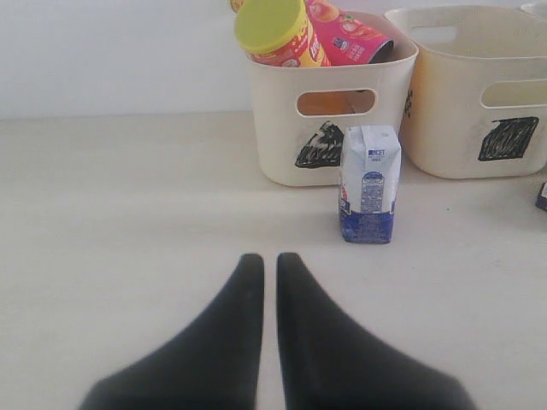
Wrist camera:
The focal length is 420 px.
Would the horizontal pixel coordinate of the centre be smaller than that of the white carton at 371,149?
Yes.
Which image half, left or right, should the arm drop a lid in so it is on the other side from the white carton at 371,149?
Left.
